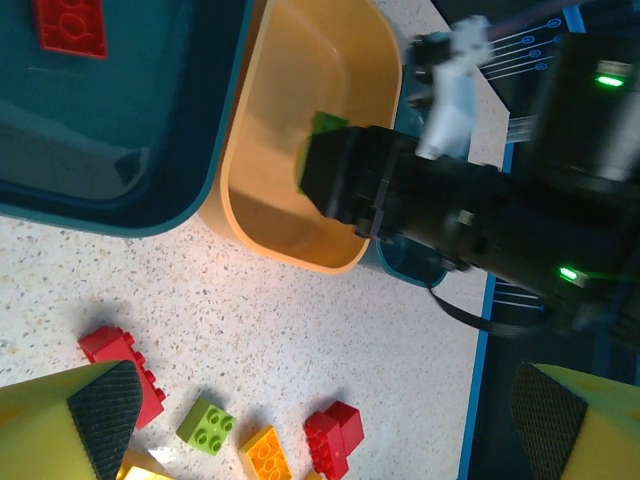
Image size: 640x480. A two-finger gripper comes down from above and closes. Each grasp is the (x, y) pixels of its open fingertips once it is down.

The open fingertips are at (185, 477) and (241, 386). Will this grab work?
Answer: Yes

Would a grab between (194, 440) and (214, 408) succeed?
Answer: No

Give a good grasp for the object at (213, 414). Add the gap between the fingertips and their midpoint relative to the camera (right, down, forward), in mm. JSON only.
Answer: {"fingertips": [[180, 452], [223, 395]], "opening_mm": 51, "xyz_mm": [-95, 148, 312]}

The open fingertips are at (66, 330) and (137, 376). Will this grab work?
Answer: No

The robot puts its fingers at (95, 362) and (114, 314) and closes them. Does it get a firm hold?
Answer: Yes

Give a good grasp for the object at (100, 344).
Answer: [[103, 363], [123, 310]]

